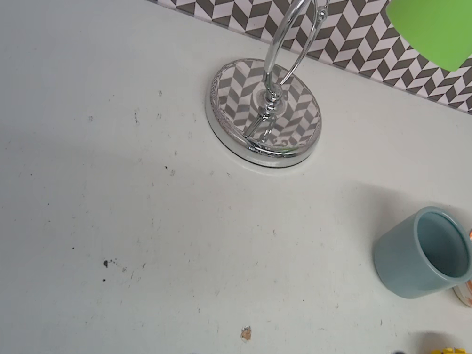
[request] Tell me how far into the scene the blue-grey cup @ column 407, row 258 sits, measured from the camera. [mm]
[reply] 313
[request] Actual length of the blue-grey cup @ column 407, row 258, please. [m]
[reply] 0.098
